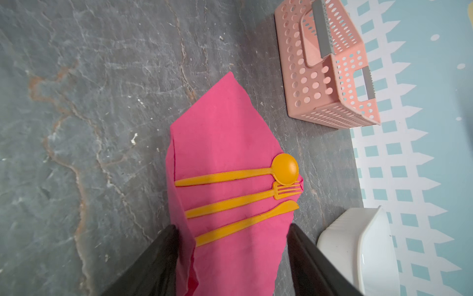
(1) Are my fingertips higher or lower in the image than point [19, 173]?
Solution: The fingertips are lower in the image.
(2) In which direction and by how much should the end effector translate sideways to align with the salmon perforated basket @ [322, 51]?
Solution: About 12.6 centimetres right, I think.
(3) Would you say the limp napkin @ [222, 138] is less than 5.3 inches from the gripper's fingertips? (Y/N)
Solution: Y.
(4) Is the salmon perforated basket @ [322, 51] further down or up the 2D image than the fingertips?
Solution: The salmon perforated basket @ [322, 51] is further up in the 2D image.
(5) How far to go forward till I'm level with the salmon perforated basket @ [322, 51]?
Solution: Approximately 18.8 centimetres.
